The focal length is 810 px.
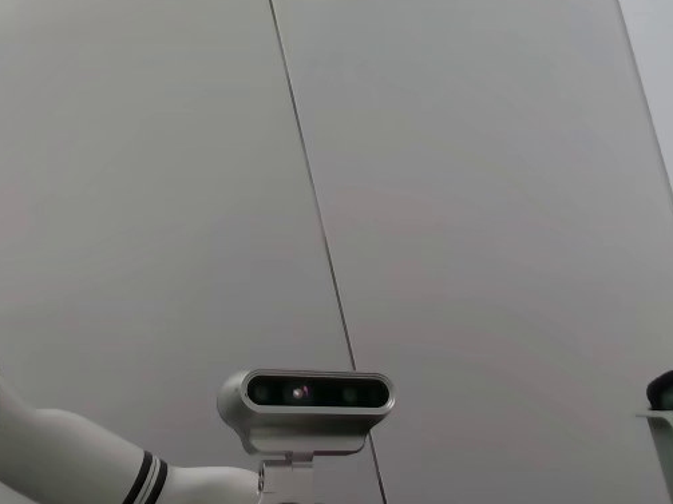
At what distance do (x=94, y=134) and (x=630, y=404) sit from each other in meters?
0.63

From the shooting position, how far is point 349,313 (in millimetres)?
835

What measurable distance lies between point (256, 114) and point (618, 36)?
43.4 centimetres

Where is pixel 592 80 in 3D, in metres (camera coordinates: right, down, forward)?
(0.290, -0.194, 0.930)

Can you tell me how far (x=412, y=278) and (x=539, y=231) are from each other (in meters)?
0.15

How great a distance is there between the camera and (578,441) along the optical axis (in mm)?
857

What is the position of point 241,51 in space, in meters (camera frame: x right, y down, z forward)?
(-0.098, -0.207, 0.851)

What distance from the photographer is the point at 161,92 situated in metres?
0.83

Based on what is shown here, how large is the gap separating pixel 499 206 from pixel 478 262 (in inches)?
2.66

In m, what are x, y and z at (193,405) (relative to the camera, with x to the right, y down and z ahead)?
(-0.141, 0.152, 0.798)

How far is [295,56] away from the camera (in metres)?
0.86

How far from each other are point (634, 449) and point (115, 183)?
1.999 feet

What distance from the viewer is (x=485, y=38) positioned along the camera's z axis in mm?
911

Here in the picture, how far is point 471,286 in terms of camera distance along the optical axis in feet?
2.83

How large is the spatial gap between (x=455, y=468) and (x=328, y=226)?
0.930 ft

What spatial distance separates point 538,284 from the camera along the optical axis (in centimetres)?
87.7

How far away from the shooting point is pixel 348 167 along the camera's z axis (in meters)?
0.85

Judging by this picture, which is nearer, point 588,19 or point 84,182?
point 84,182

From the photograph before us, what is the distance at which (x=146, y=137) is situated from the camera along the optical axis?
822 millimetres
